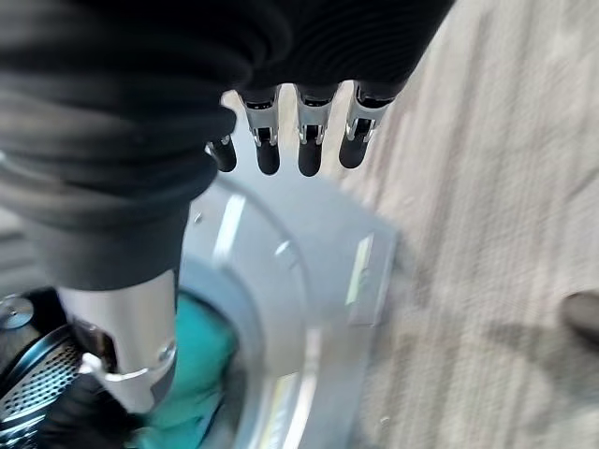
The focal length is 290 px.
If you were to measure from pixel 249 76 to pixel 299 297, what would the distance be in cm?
28.1

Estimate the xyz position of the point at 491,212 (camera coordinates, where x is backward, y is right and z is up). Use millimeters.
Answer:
(-452, 315, 39)

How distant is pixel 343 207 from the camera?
0.362 meters

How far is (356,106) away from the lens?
0.427ft

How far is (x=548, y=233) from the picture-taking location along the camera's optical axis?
1.339 ft

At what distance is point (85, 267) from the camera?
5.8cm

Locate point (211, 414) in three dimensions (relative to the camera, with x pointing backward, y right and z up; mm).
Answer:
(-310, -77, -184)

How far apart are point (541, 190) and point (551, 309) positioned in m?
0.166

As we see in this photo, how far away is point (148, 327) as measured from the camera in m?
0.075

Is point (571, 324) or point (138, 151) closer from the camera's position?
point (138, 151)

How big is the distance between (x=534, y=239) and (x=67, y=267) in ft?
1.742

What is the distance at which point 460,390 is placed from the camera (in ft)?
1.423

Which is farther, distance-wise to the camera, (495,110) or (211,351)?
(495,110)

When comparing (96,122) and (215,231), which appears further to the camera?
(215,231)

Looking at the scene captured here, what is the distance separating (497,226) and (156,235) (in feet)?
1.691

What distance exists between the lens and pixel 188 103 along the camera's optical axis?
0.052 m

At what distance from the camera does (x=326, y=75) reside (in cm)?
7.9

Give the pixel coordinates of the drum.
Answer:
(36,375)
